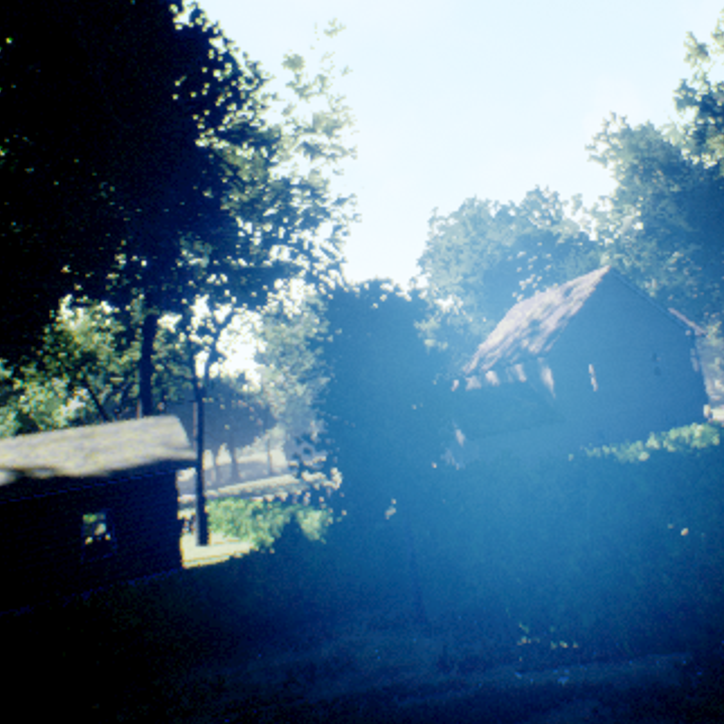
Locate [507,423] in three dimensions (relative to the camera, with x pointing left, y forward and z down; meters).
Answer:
(-7.44, 36.81, 3.02)

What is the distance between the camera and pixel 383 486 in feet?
57.1

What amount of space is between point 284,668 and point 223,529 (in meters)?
32.4

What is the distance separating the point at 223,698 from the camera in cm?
1592

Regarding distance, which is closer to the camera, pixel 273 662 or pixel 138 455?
pixel 273 662

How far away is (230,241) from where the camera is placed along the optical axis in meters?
35.7

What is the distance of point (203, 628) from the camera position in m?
19.7

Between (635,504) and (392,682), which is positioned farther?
(392,682)

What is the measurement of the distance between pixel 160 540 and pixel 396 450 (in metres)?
14.6

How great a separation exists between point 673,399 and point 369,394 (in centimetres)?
2881

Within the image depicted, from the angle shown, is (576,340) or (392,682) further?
(576,340)

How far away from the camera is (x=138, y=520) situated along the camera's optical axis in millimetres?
28240

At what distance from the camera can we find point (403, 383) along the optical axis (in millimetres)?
17533

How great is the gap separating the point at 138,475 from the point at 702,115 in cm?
6542

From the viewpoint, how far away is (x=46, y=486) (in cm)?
2668

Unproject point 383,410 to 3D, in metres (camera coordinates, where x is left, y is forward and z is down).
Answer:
(-0.58, 17.40, 1.04)

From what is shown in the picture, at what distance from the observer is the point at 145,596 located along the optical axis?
64.5ft

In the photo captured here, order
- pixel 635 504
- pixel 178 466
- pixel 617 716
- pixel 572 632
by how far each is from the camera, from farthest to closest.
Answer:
1. pixel 178 466
2. pixel 572 632
3. pixel 635 504
4. pixel 617 716

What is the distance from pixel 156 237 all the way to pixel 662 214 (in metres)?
58.9

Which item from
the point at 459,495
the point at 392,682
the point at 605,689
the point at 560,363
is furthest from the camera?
the point at 560,363

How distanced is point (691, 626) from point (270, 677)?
9046 mm

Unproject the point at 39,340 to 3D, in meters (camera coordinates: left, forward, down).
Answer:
(11.84, 29.96, -1.11)

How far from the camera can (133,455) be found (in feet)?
95.4
